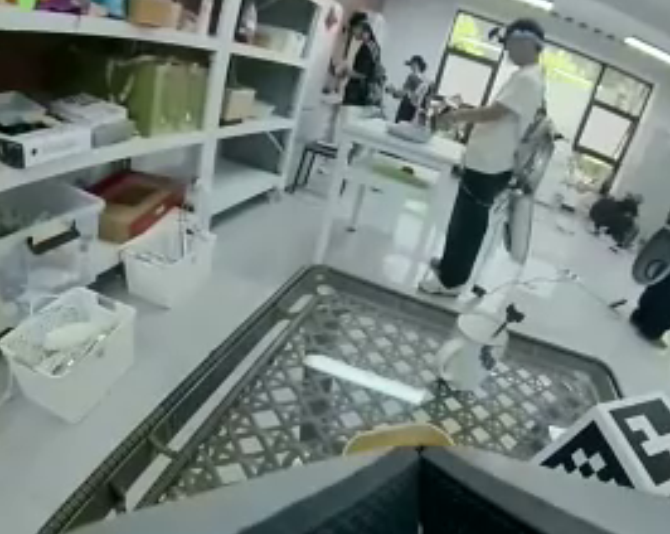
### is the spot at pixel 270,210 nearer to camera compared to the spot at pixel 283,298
No

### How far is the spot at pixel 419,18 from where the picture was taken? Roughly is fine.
Roughly 4.6 m from the viewpoint.

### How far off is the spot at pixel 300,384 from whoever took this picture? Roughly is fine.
I'd estimate 0.5 m.

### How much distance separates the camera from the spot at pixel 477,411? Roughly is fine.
Around 0.5 m.

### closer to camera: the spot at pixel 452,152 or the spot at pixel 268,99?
It looks like the spot at pixel 452,152 is nearer.

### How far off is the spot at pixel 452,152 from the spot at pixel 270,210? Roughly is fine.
approx 1.4 m

